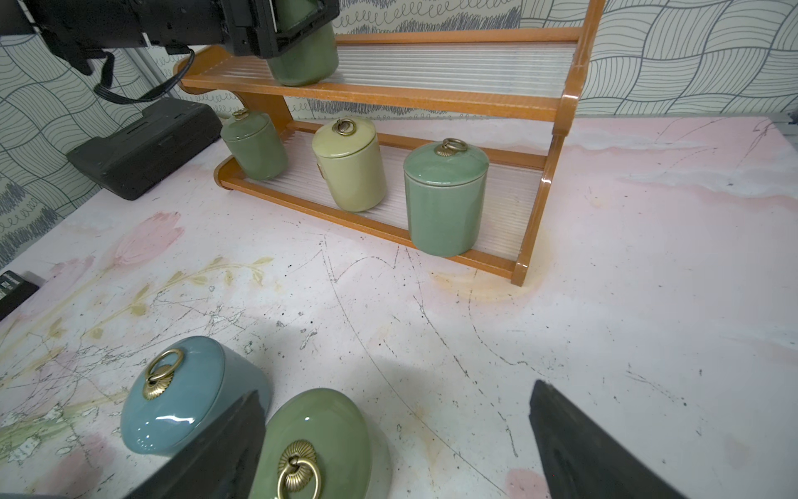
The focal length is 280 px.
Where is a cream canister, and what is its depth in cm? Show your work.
Pixel: (349, 166)
Endpoints: (321, 174), (380, 155)
Span in pixels = √((380 - 321)² + (174 - 155)²) = 62 px
Physical span ≈ 7.6 cm
Distance = focal length × physical span / span in pixels = 280 × 7.6 / 62 = 34.3 cm
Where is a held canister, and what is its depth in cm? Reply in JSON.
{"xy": [302, 65], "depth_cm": 27.8}
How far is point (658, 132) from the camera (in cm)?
39.5
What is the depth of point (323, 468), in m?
0.152
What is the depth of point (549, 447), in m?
0.084
